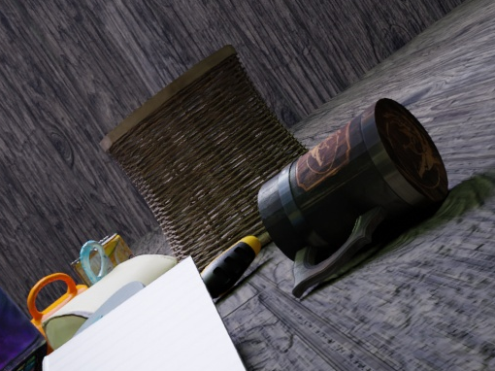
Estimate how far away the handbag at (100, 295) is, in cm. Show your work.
Endpoints: (47, 342), (171, 256)
True span ≈ 14.8 cm
Apparent span = sqrt((171 - 47)^2 + (342 - 256)^2) = 151 px
Focal length ≈ 890 px
Depth = focal length * true span / apparent span = 890 * 14.8 / 151 = 87.2 cm
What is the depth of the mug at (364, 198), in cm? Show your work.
Endpoints: (272, 241), (431, 137)
True span ≈ 13.3 cm
Apparent span = sqrt((431 - 272)^2 + (241 - 137)^2) = 190 px
Depth = focal length * true span / apparent span = 890 * 13.3 / 190 = 62.3 cm
